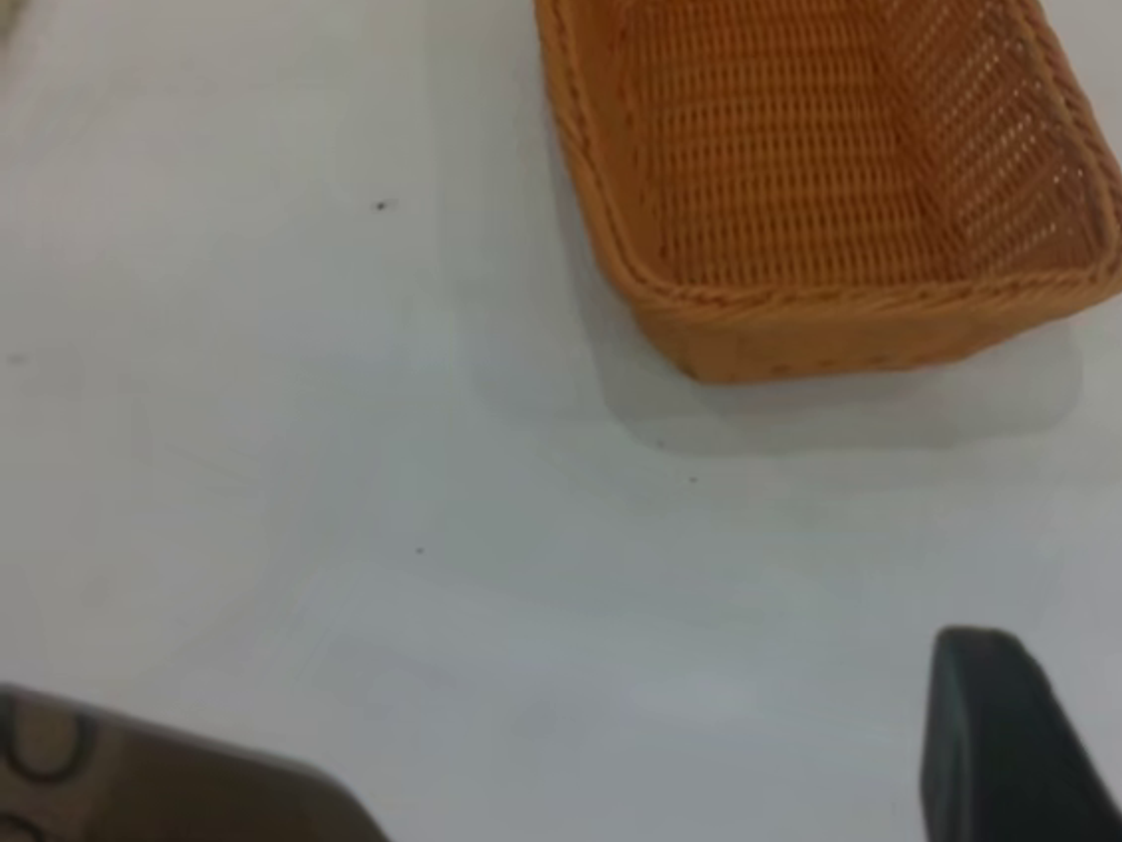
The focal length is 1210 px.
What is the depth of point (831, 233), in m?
0.527
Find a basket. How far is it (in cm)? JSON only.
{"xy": [854, 296], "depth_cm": 40.1}
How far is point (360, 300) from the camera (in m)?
0.507
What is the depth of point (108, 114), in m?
0.554
